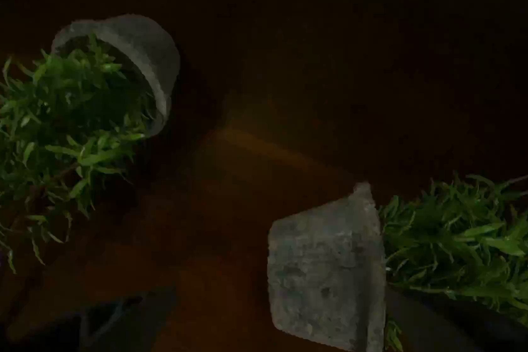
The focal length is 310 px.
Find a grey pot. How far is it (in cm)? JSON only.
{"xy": [325, 250], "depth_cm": 14.4}
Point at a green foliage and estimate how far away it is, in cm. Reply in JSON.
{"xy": [67, 126], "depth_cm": 16.2}
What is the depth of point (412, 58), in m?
0.196
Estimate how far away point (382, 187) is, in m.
0.286
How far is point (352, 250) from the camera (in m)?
0.137
